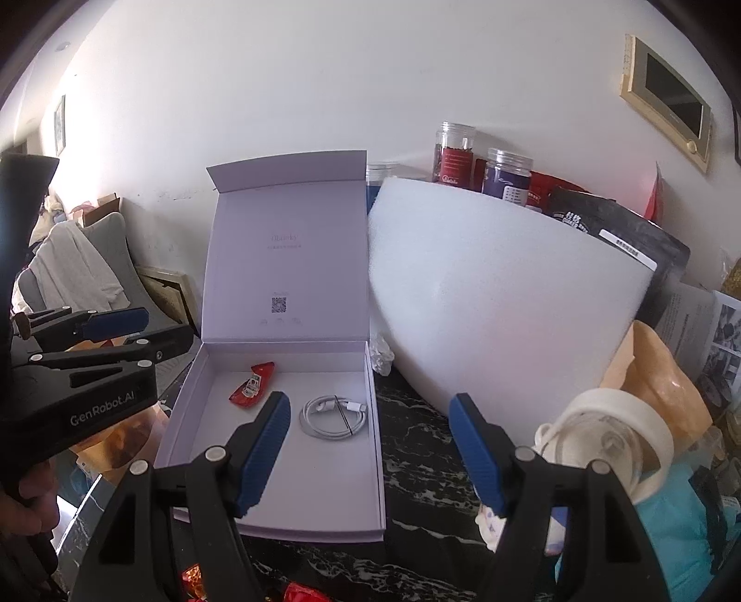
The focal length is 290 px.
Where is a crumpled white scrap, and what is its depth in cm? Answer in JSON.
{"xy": [382, 354], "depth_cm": 35.4}
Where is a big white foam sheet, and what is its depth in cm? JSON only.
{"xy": [500, 315], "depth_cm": 24.0}
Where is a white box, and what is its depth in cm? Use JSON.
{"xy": [283, 473], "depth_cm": 26.0}
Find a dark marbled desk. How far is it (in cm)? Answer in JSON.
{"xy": [417, 444], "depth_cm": 29.6}
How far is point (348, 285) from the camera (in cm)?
34.7
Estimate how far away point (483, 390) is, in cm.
27.4
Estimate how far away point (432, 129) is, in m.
0.369
